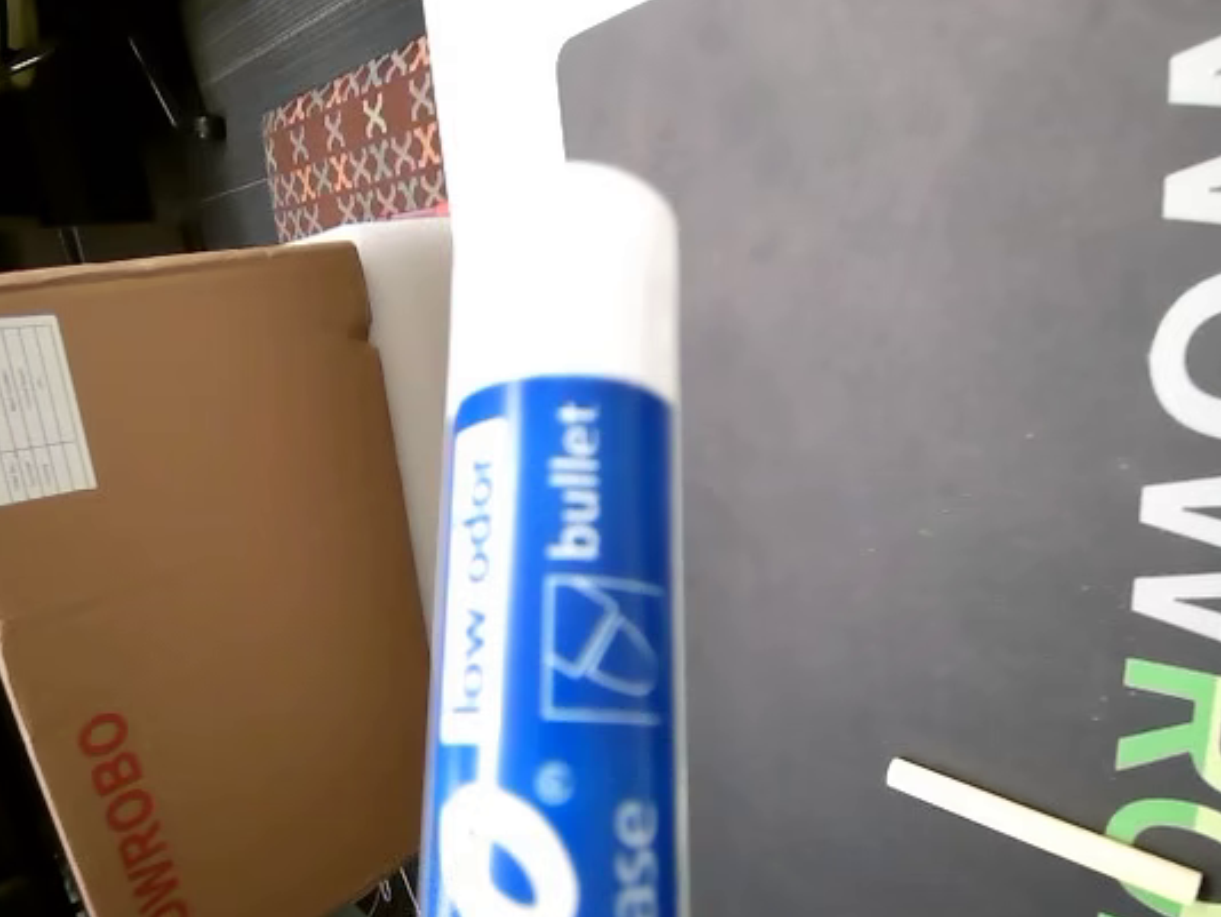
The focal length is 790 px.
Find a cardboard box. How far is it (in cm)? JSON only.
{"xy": [168, 639], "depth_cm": 41.1}
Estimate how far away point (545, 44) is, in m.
0.283
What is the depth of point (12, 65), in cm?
142.2
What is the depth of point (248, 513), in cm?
42.6
